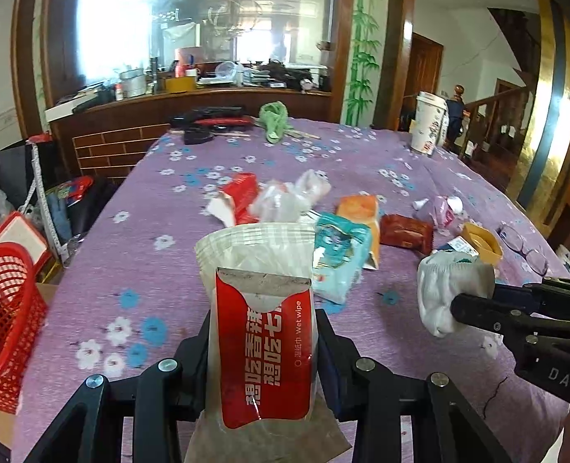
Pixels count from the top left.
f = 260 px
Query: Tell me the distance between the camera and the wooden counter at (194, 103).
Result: 75.3 centimeters
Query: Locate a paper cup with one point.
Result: (430, 122)
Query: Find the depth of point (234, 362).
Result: 8.0 centimeters
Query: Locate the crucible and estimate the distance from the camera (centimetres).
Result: No crucible in view, so I can't say.
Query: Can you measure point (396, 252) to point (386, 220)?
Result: 4.2 centimeters
